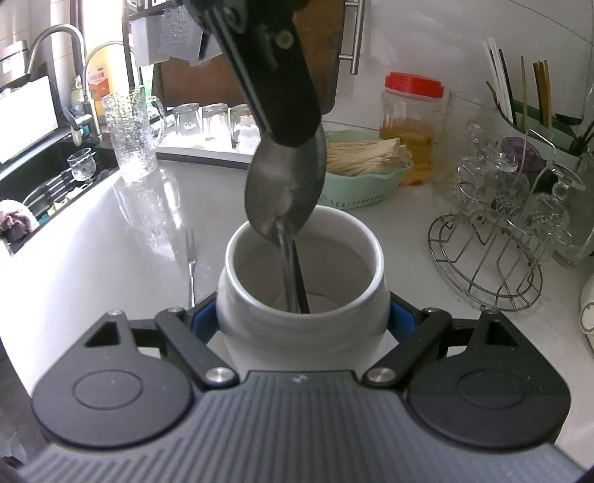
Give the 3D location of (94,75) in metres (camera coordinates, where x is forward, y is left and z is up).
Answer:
(0.572, 0.650, 0.488)

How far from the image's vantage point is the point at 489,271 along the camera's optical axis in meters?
0.262

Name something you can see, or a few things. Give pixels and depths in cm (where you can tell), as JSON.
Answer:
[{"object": "metal fork", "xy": [190, 260], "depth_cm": 27.9}, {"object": "sink", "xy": [56, 179]}, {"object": "metal spoon", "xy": [286, 193]}, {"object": "white ceramic jar", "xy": [303, 340], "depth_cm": 8.4}]

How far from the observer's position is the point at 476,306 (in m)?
0.230

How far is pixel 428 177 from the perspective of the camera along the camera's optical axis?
0.408 m

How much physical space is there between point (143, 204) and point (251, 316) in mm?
357

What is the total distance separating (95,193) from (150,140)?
5.57 inches

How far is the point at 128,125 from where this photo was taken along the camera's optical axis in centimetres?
36.7

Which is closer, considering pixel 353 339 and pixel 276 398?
pixel 276 398

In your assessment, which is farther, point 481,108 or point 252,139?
point 252,139

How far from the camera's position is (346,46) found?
0.362 meters

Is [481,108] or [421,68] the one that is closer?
[481,108]

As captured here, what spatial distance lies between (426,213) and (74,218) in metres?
0.545

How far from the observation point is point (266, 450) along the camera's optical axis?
3.6 centimetres

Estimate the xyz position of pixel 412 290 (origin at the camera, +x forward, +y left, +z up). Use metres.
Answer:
(0.250, -0.110, -0.059)

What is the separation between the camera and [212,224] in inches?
12.78

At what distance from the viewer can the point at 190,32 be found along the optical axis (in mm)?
316

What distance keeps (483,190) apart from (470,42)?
0.900 ft
